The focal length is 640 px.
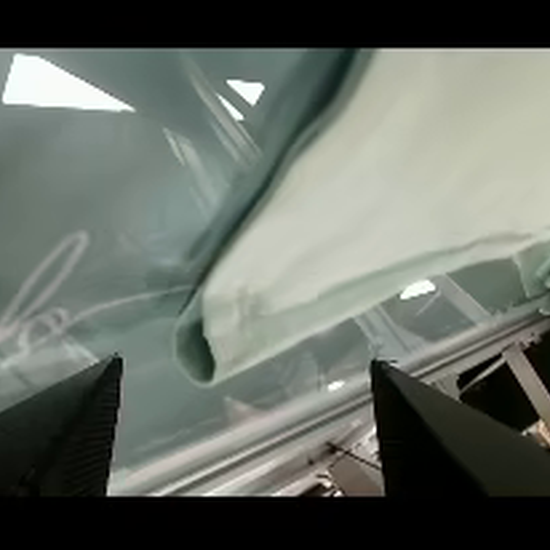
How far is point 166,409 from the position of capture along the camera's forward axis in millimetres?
260

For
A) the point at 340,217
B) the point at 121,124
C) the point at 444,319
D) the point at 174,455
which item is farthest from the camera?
the point at 444,319

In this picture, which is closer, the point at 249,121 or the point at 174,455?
the point at 249,121

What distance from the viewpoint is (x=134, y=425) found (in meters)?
0.259

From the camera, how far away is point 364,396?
0.475m

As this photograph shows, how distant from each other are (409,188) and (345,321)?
0.100 meters

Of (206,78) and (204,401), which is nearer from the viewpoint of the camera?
(206,78)

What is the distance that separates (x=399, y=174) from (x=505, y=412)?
63.2 centimetres

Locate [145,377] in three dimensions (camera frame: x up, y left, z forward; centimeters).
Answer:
(-3.7, 4.6, 22.7)

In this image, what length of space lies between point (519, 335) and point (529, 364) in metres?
0.041

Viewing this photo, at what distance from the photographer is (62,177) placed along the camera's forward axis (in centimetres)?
12.7

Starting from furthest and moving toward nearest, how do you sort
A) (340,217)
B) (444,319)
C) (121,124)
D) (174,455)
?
1. (444,319)
2. (174,455)
3. (340,217)
4. (121,124)

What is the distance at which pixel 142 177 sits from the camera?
5.59 inches

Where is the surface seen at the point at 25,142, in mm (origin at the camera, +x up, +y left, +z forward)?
(24, 46, 116)

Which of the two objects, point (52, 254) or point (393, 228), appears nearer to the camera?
point (52, 254)

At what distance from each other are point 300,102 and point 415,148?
66 millimetres

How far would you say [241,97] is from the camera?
14.1 cm

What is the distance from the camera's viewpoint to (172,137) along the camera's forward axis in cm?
13.8

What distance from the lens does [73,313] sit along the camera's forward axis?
0.169m

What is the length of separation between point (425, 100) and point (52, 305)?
119 millimetres

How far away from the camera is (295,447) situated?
17.08 inches

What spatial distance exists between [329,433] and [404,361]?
0.075 m

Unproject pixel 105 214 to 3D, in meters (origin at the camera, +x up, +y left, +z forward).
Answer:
(0.014, 0.039, 0.145)
